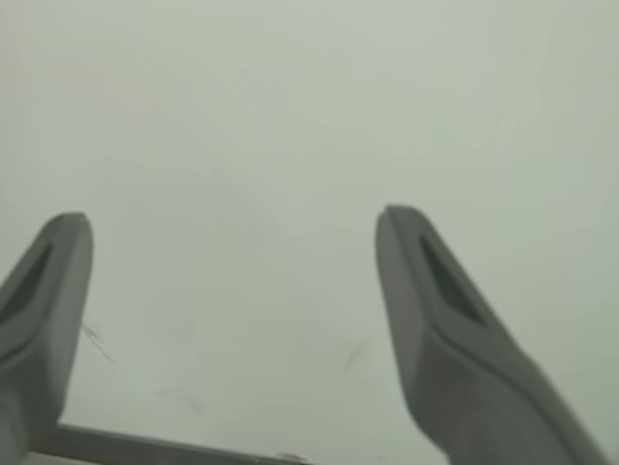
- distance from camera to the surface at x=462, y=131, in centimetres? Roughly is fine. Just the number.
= 52
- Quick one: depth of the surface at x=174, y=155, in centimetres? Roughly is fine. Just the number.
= 57
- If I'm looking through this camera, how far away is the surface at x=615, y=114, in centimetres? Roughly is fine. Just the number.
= 49
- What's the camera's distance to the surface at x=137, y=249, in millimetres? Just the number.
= 630
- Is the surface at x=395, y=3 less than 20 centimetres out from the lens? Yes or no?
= no
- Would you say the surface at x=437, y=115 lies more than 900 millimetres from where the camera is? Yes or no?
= no
